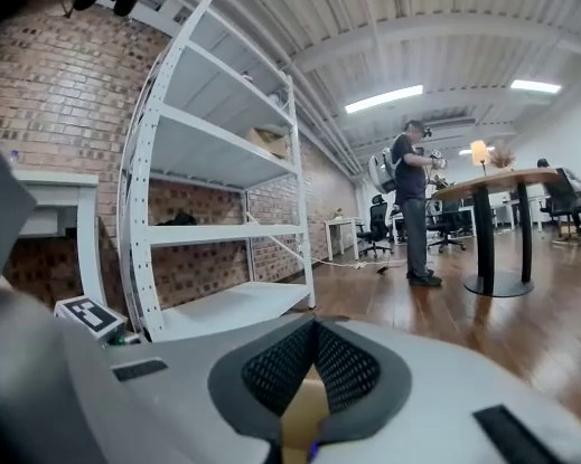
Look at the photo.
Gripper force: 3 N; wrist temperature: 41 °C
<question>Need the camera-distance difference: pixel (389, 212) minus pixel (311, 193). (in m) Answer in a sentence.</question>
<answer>From the camera, pixel (389, 212) is more distant than pixel (311, 193) by 0.85m.</answer>
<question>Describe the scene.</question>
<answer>A wide-angle view shows an office-like room with a brick wall, a tall white shelving unit and a shiny wooden floor. A person in dark clothes stands beside a wooden table with a lit lamp on it, with black office chairs nearby. Part of a grey and black gripper fills the bottom of the view.</answer>
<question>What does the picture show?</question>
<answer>A gripper's view of a room with a white metal shelf against a brick wall and a person standing by a wooden table.</answer>
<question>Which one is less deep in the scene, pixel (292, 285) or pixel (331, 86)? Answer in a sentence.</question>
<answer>When pixel (292, 285) and pixel (331, 86) are compared by distance to the camera, the closer is pixel (292, 285).</answer>
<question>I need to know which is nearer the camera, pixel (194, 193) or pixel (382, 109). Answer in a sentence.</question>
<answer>Out of pixel (194, 193) and pixel (382, 109), closest to the camera is pixel (194, 193).</answer>
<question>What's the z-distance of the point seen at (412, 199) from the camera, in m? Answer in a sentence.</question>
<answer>From where the picture was taken, the point seen at (412, 199) is about 1.15m away.</answer>
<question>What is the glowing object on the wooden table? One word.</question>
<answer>Lamp</answer>
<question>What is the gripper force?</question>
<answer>3 N</answer>
